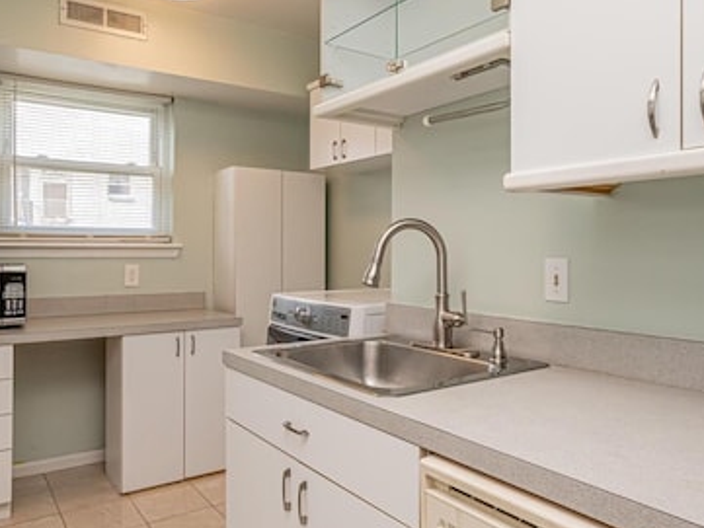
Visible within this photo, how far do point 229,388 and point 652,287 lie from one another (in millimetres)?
1171

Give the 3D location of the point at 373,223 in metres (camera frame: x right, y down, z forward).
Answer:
(0.13, -0.25, 3.47)

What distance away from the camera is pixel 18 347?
301 cm

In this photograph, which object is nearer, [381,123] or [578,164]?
[578,164]

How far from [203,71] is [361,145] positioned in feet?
3.13

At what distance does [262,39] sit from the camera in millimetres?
3259

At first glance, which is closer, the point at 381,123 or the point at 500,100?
the point at 500,100

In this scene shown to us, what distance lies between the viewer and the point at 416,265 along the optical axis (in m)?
2.09

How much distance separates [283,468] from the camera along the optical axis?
1.47 metres

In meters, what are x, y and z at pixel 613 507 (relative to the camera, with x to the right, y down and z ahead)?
(0.35, 0.32, 0.78)

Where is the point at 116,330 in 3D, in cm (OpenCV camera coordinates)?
(-114, 32, 278)

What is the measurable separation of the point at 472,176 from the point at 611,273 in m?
0.56

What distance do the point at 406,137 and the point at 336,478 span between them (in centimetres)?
127

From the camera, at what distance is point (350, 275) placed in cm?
368

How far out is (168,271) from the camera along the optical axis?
3.49 m

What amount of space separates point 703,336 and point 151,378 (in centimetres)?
244

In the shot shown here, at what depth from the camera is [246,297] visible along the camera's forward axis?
337 cm

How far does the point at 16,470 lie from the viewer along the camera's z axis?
3.08 m

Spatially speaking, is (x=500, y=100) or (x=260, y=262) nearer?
(x=500, y=100)

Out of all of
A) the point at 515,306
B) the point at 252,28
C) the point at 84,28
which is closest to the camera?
the point at 515,306

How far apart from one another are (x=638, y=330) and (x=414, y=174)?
951 mm

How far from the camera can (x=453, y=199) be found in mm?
1929

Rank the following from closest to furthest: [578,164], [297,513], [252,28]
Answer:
[578,164] < [297,513] < [252,28]
